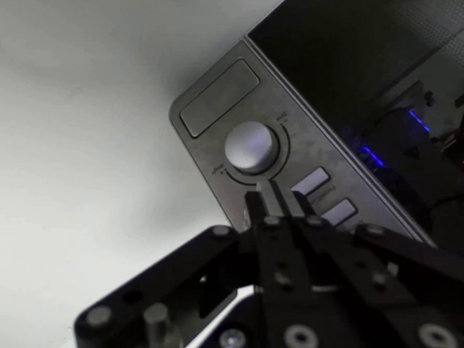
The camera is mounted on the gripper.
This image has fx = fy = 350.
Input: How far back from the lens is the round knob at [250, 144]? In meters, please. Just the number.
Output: 0.208
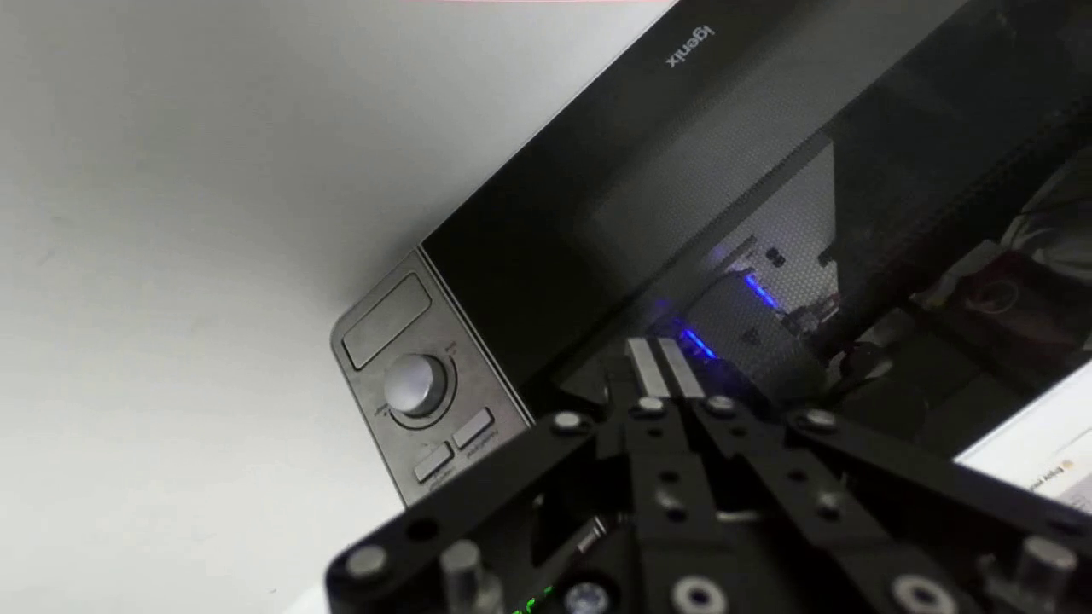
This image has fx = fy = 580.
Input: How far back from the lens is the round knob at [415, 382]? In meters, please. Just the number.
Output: 0.292
